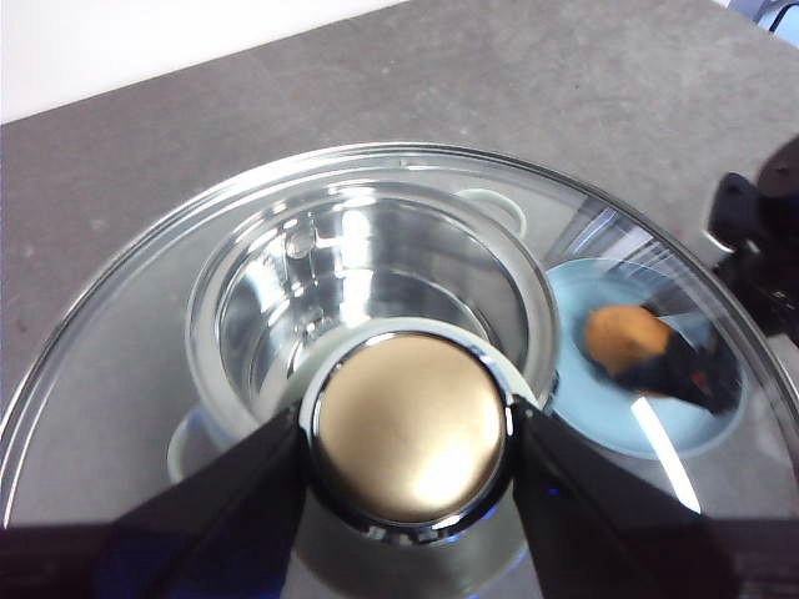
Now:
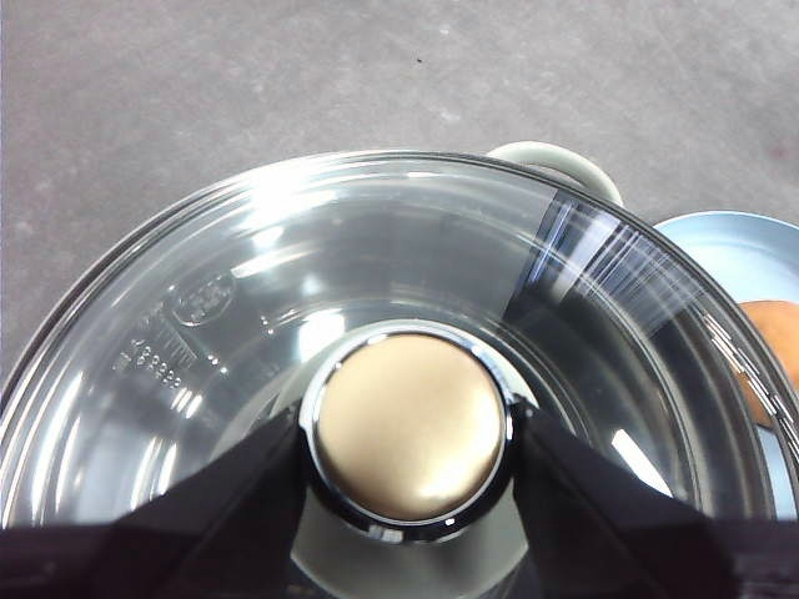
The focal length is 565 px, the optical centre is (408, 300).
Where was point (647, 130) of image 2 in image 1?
hidden
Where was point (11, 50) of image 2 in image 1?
[182, 110]
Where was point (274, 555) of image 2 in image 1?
on the gripper
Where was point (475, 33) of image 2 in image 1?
[485, 136]
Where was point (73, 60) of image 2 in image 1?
[221, 121]
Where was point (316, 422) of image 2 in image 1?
moved
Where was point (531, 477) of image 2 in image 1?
on the gripper
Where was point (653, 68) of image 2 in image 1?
[603, 171]
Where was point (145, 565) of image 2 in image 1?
on the gripper
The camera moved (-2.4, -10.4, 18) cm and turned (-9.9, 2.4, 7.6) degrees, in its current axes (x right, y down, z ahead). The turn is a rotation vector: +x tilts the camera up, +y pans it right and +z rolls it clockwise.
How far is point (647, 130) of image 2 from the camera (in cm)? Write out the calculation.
In image 1: hidden, so can't triangulate
Depth by eye ≈ 42.1 cm
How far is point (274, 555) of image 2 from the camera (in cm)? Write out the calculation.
In image 1: it moves with the camera, so can't triangulate
Depth by eye ≈ 10.1 cm
